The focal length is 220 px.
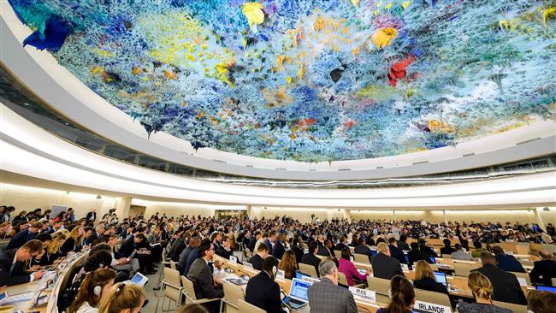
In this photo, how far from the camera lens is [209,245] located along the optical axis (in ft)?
14.0

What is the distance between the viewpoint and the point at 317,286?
2523 mm

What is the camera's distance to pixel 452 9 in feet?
13.9

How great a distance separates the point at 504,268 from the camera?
498cm

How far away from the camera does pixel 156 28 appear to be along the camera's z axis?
4766mm

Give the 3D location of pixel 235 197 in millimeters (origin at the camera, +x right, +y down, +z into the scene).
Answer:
(-3491, 3350, 18203)

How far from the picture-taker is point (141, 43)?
5086mm

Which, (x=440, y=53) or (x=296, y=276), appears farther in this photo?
(x=440, y=53)

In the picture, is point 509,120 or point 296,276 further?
point 509,120

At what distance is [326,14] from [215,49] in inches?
104

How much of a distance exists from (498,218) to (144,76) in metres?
24.0

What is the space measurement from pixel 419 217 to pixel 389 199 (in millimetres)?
5190

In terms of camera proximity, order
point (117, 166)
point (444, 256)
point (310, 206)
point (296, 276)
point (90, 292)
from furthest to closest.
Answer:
1. point (310, 206)
2. point (117, 166)
3. point (444, 256)
4. point (296, 276)
5. point (90, 292)

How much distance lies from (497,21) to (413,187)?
13738mm

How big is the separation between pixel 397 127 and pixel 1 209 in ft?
49.2

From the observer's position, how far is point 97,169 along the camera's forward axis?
966 cm

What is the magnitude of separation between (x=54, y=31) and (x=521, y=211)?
25.5 metres

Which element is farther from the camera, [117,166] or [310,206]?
[310,206]

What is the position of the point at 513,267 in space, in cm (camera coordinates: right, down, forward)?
(521, 245, 488)

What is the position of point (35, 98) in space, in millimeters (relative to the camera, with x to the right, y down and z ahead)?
(-5864, -1396, 5340)

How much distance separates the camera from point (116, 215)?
13.3 meters

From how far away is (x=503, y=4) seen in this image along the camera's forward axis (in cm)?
407

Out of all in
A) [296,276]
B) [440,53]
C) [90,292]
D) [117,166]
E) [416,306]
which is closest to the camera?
[90,292]
